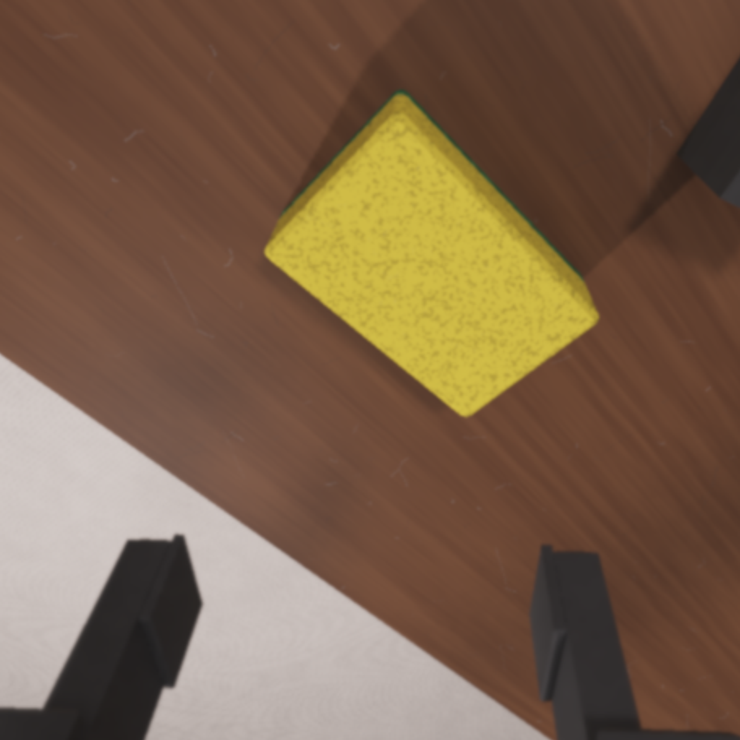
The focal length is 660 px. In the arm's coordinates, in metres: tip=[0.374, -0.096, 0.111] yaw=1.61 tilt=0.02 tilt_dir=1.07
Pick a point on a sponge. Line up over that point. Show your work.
Sponge: at (430, 260)
Spot straight below the gripper: (392, 251)
Error right in the image ≈ 0.013 m
Error up in the image ≈ -0.004 m
Image right, in the arm's axes = (cos(yaw), sin(yaw)) = (cos(1.61), sin(1.61)) = (-0.039, 0.999)
Image up, in the arm's axes = (-sin(yaw), cos(yaw)) = (-0.999, -0.039)
Move = error right * image right + error up * image up = 0.013 * (-0.039, 0.999) + (-0.004) * (-0.999, -0.039) = (0.003, 0.013) m
Target = tip + move = (0.374, -0.096) + (0.003, 0.013) = (0.377, -0.083) m
Length of the move = sqrt(0.003^2 + 0.013^2) = 0.013 m
Already lined up (within 0.02 m)? 0.013 < 0.02, so yes
